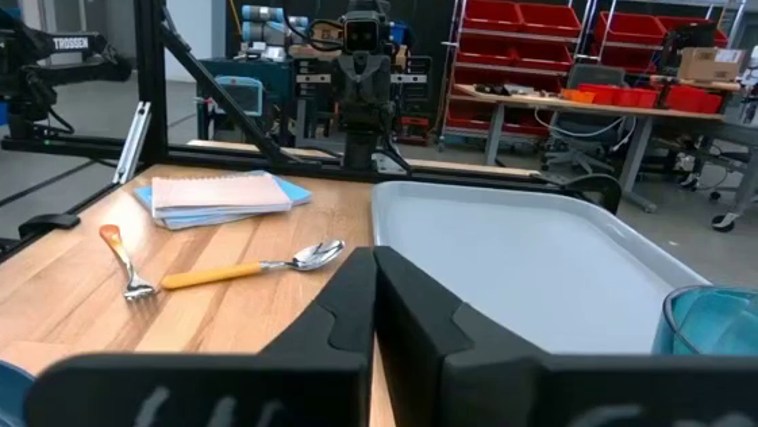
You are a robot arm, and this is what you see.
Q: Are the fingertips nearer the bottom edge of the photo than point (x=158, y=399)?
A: No.
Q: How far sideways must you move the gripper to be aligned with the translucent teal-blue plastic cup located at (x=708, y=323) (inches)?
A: 5.4 in right.
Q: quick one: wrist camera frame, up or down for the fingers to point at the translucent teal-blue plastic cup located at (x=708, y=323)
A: Down.
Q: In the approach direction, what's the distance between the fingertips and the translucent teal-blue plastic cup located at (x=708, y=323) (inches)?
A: 1.7 in.
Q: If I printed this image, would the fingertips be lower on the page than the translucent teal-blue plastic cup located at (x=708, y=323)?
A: No.
